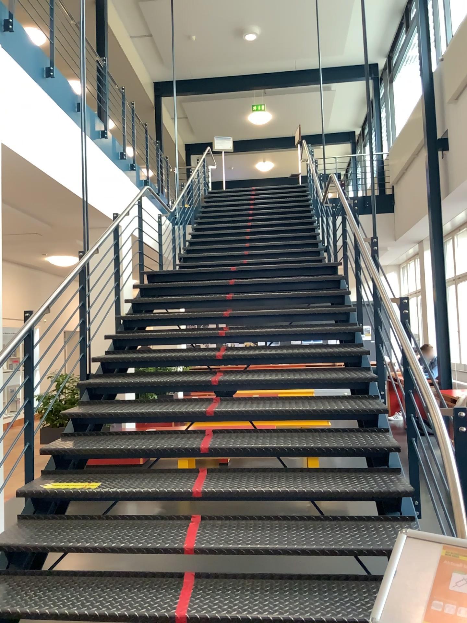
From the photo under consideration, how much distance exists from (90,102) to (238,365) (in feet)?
8.86

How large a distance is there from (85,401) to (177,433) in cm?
79

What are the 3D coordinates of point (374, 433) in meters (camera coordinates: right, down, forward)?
(0.87, 0.78, 3.15)

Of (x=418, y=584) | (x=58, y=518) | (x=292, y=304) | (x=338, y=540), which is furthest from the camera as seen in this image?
(x=292, y=304)

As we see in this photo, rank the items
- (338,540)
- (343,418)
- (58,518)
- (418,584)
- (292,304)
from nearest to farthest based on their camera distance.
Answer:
1. (418,584)
2. (338,540)
3. (58,518)
4. (343,418)
5. (292,304)

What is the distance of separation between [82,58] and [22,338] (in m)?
2.69

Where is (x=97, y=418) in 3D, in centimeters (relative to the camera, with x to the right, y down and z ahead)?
(-91, 77, 349)

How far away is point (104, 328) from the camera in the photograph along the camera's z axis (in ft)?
15.1

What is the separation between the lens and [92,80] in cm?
459

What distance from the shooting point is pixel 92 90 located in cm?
462

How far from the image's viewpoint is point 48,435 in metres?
3.31

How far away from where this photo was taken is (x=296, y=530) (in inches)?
98.2

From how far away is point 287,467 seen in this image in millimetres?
2971

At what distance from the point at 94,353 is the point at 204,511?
2012 mm

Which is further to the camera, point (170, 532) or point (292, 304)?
point (292, 304)

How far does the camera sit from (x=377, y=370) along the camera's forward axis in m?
3.71

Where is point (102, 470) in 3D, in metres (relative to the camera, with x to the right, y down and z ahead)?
(-0.78, 0.98, 3.08)

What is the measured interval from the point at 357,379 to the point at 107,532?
2050 mm

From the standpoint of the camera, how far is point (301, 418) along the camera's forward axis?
3.38 metres

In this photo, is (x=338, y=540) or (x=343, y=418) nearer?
(x=338, y=540)

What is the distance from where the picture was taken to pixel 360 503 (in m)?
2.70

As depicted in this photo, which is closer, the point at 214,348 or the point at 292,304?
the point at 214,348

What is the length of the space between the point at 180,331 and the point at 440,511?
277cm
